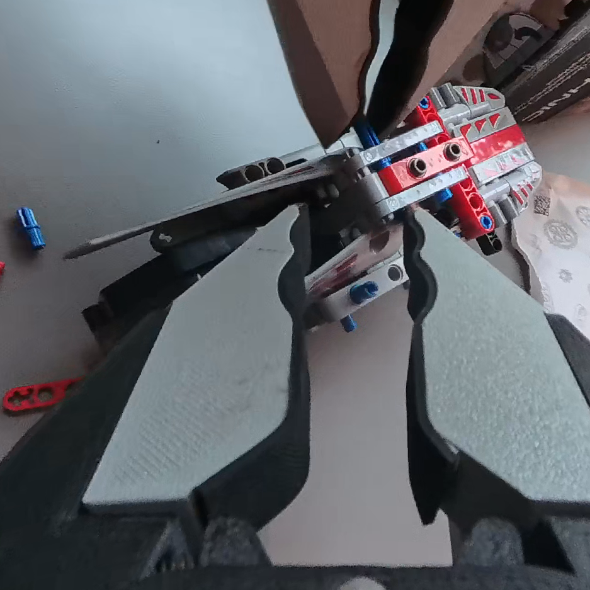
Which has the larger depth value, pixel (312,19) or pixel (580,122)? pixel (580,122)
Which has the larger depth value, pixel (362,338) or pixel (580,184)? pixel (580,184)
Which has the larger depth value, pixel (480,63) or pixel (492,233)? pixel (480,63)
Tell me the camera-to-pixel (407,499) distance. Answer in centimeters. 22.4 centimetres
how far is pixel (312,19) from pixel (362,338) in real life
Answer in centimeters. 15.0 centimetres
